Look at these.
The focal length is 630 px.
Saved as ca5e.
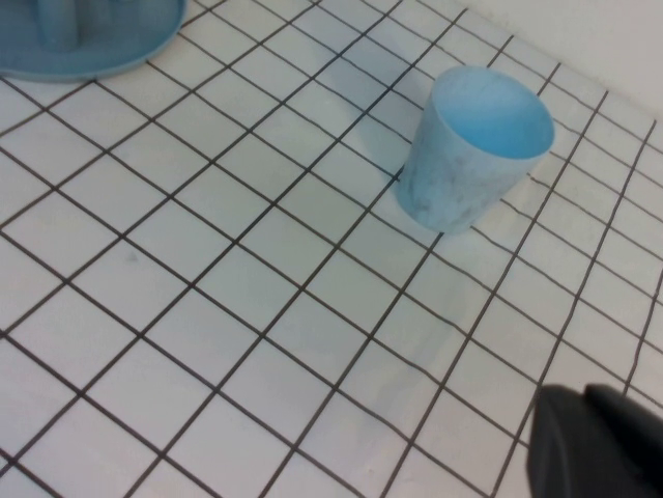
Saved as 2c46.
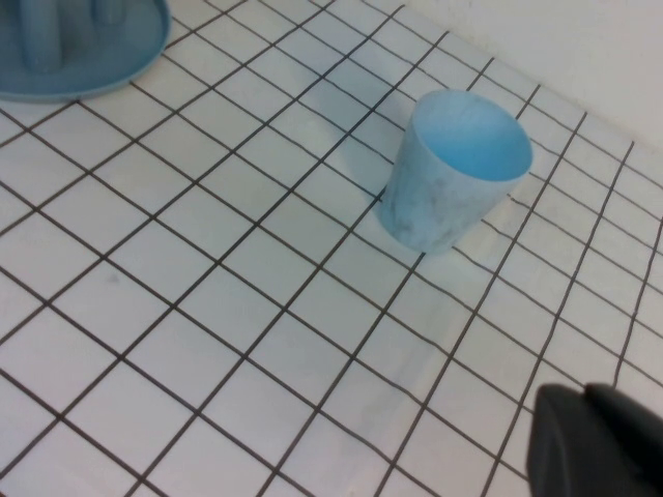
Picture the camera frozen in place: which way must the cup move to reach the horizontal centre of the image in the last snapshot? left
